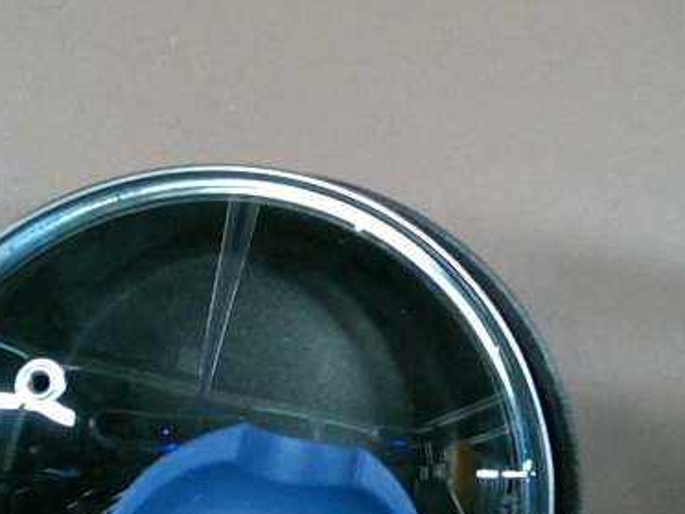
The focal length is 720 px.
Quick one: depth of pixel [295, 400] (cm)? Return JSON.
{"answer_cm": 24.1}

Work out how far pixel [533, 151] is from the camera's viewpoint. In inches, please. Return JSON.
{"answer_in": 11.2}

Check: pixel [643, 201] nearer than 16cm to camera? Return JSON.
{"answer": false}

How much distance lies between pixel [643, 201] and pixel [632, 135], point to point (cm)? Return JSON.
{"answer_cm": 2.7}

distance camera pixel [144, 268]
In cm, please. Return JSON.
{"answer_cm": 21.4}

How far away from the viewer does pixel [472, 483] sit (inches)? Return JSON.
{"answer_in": 7.0}

